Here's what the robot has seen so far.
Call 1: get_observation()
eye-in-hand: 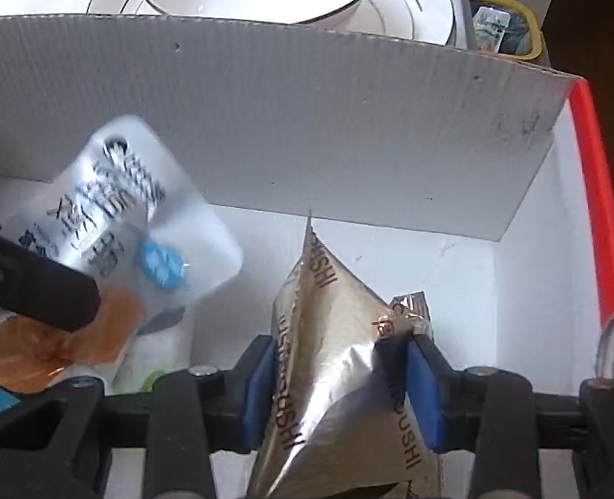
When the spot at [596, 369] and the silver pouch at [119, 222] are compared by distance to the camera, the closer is the spot at [596, 369].
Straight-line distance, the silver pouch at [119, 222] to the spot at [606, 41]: 1.825 m.
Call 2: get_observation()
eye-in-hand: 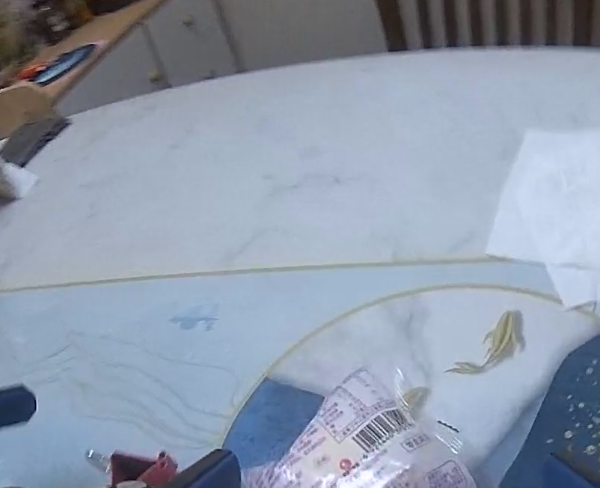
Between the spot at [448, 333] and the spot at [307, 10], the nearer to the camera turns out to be the spot at [448, 333].
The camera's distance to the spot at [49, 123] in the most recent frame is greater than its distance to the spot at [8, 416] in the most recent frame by 0.483 m.
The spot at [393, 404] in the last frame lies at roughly 0.231 m from the camera.
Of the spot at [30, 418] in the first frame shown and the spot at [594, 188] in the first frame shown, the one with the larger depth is the spot at [594, 188] in the first frame shown.
